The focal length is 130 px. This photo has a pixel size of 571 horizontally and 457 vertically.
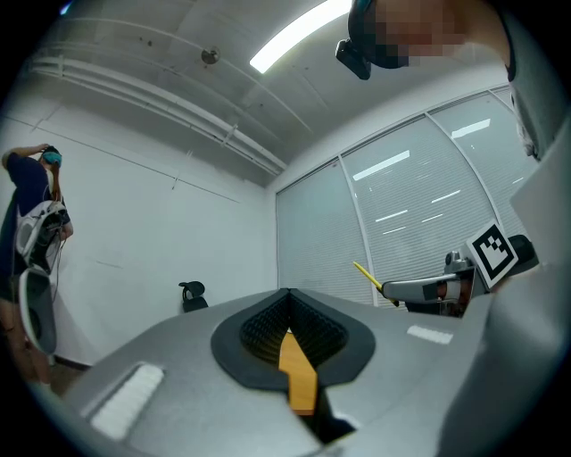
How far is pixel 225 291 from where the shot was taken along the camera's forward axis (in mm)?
1320

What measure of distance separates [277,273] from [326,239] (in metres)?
0.731

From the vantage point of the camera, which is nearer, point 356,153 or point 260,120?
point 356,153

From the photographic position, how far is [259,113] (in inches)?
70.97

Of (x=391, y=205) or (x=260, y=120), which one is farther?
(x=260, y=120)

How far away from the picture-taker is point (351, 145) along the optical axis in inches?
49.66

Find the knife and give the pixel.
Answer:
(368, 275)

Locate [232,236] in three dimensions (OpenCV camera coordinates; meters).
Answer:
(-0.658, 0.118, 1.581)

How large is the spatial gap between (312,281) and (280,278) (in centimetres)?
44.2

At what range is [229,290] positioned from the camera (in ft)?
4.464

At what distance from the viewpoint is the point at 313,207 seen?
146.9 centimetres

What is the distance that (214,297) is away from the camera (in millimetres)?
1215

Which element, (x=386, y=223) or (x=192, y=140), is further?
(x=192, y=140)

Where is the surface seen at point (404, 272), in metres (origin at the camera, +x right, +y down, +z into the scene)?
(0.846, 0.325, 0.752)

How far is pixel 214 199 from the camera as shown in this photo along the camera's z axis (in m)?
1.524

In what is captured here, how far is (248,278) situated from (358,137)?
2.113 metres

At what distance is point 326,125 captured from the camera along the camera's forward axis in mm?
1612

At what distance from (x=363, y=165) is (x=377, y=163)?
0.141 m
